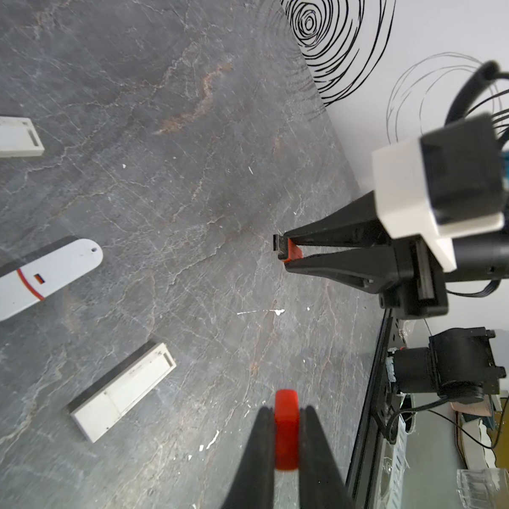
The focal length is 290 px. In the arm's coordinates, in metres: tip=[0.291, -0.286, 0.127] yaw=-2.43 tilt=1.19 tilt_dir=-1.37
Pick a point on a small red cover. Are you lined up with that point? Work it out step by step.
Small red cover: pixel (285, 423)
Where the gripper would land, going straight down: (127, 417)
Error right in the picture ≈ -0.006 m (measured in the arm's xy plane; from this camera angle, the point appears right of the landing spot)
Error up in the picture ≈ -0.002 m
Picture right, in the arm's axes = (cos(yaw), sin(yaw)) = (cos(-2.43), sin(-2.43)) = (-0.757, -0.653)
Picture up, in the arm's axes = (-sin(yaw), cos(yaw)) = (0.653, -0.757)
Move = error right * picture right + error up * picture up = -0.006 * (-0.757, -0.653) + (-0.002) * (0.653, -0.757) = (0.003, 0.005) m
Target = tip + move = (0.291, -0.286) + (0.003, 0.005) = (0.294, -0.281) m
Distance to move = sqrt(0.003^2 + 0.005^2) = 0.006 m
Lined up (within 0.02 m)? 0.006 < 0.02, so yes
